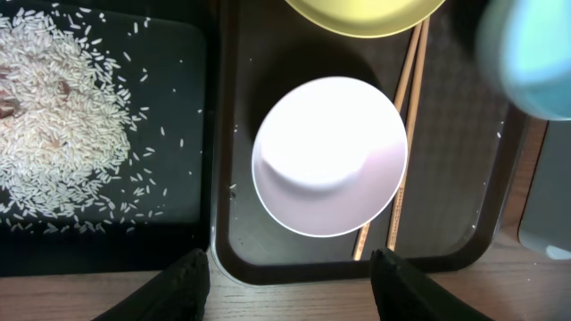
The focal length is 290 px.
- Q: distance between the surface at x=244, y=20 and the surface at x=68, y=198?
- Approximately 7 inches.
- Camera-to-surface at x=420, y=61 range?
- It's roughly 10 inches from the lens.
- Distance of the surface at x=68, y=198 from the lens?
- About 9 inches.
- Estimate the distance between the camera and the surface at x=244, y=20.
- About 8 inches.
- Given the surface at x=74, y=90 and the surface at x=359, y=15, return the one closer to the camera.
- That would be the surface at x=74, y=90.
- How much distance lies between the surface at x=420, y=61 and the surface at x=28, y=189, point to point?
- It comes to 13 inches.
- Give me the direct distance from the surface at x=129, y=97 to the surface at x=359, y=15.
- 7 inches
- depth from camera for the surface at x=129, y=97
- 8 inches, roughly.
